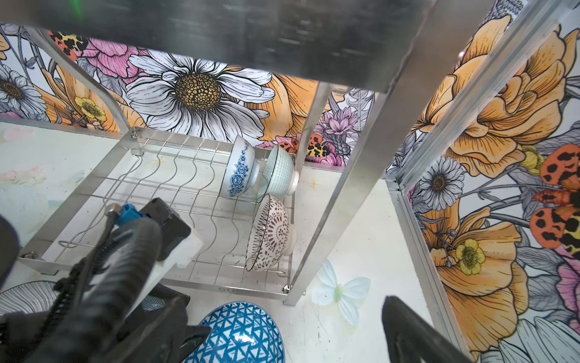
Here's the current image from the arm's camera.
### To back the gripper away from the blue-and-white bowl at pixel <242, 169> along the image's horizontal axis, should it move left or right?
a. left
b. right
b.

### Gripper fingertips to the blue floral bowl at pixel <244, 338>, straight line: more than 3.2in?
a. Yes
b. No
a.

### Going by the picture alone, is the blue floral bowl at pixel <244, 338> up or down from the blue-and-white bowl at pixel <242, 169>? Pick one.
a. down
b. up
a.

